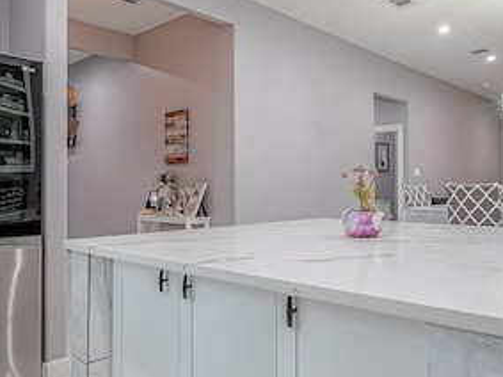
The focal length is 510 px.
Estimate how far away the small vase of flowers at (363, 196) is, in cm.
198.0
